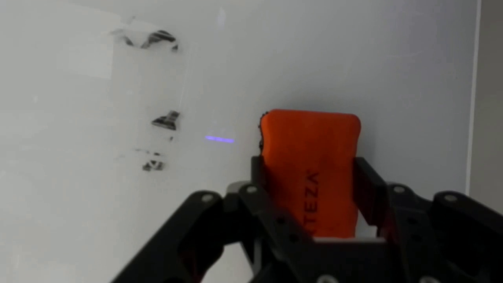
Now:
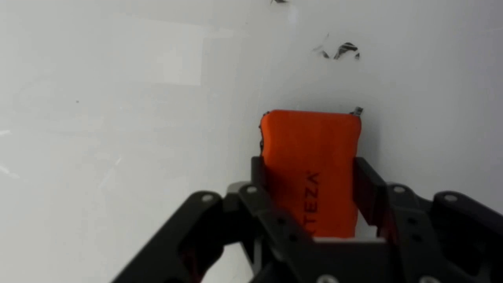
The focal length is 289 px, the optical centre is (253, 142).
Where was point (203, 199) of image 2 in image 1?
on the gripper
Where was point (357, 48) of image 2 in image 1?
[177, 41]
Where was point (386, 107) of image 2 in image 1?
[214, 114]
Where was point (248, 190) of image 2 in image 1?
on the gripper
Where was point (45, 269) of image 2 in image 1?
out of view
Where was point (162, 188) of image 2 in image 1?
out of view
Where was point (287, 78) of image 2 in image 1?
[76, 67]
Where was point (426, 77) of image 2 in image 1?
[261, 84]
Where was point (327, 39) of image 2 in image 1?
[136, 24]
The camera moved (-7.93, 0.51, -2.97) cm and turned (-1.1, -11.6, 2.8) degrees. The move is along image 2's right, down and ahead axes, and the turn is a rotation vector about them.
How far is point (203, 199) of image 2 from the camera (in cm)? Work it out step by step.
Match in image 1: it moves with the camera, so can't triangulate
Depth by eye: about 11.5 cm
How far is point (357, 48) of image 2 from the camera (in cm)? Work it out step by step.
Match in image 1: (177, 41)
Lens distortion: small
Without the rotation = (177, 41) rotated by (1.1, 11.6, -2.8) degrees = (232, 41)
Shift in x = 232 - 357 = -125 px
Pixels from centre = 232 - 253 = -21 px
Depth = (focal length * move right - pixels from centre * move ahead) / shift = (289 * (-7.93) - (-21) * (-2.97)) / (-125) = (-2291.77 - 62.37) / (-125) = -2354.14 / (-125) = 18.8 cm
